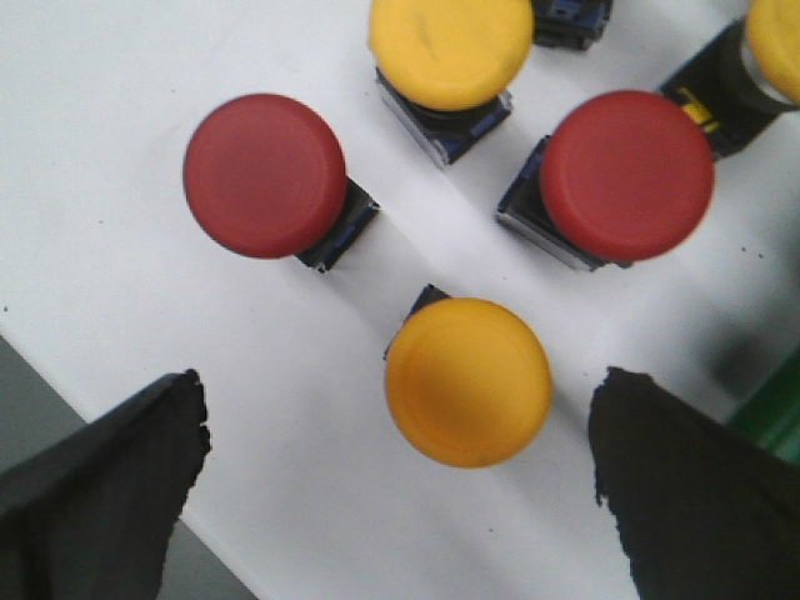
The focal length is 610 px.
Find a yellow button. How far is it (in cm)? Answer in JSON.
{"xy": [468, 369], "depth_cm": 13.7}
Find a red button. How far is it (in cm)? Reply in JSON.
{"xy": [265, 178], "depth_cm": 14.1}
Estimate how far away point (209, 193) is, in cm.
14.1
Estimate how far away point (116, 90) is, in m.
0.219
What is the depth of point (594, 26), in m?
0.192
